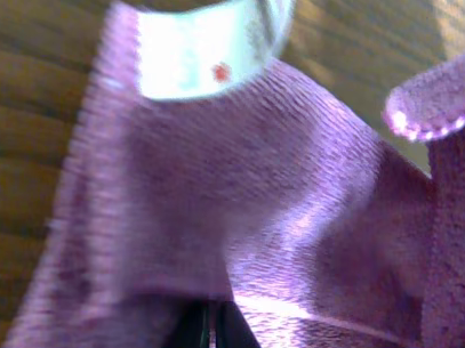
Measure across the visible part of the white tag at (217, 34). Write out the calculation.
Physical span ~ 2.0 cm
Edges: (210, 5), (232, 88)
Apparent span = sqrt((232 - 210)**2 + (88 - 5)**2) = 86 px
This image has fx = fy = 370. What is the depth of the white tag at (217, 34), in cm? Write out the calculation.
Distance from the camera = focal length * physical span / apparent span = 370 * 2.0 / 86 = 8.6 cm
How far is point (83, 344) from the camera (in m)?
0.09
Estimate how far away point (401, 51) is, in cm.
12.8
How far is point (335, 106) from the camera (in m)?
0.11
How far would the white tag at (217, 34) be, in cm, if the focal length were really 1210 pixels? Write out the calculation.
Distance from the camera = focal length * physical span / apparent span = 1210 * 2.0 / 86 = 28.1 cm
